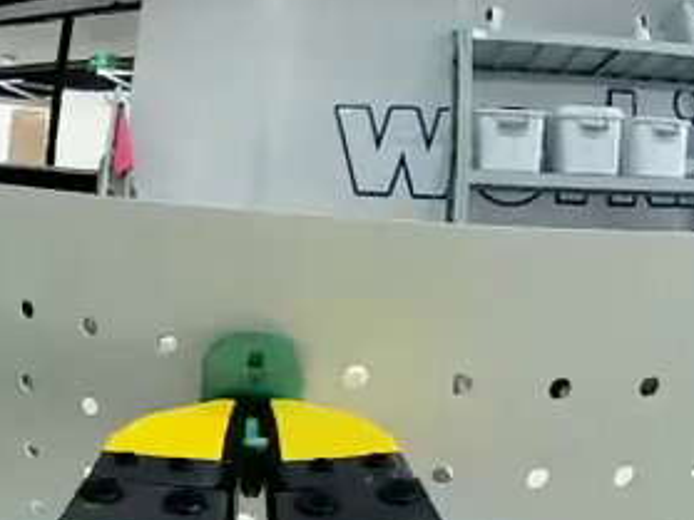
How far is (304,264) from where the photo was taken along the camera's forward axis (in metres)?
0.129

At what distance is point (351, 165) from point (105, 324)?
8.274 feet

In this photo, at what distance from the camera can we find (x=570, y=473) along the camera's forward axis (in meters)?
0.125

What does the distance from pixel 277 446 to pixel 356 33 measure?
272.1 centimetres

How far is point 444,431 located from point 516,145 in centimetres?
197.1

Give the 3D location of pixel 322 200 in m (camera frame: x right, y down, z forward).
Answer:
(-0.124, -0.300, 2.643)

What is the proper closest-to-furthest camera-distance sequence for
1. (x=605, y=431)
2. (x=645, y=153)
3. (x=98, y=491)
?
(x=98, y=491)
(x=605, y=431)
(x=645, y=153)

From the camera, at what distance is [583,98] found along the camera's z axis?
239.9 cm

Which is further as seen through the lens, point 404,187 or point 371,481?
point 404,187

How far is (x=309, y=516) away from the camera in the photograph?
7.4 cm

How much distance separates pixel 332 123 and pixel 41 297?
2558 mm

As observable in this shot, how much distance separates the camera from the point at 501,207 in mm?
2492

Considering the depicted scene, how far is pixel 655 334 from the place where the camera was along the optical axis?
119mm

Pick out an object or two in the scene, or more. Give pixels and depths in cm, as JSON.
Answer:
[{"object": "small green plastic hook", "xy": [252, 364], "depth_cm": 12.6}]

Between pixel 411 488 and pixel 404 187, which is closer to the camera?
pixel 411 488

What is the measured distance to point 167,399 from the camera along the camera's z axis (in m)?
0.138

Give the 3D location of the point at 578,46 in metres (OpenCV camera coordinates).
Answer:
(1.021, -0.835, 1.955)

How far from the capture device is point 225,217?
0.130 metres
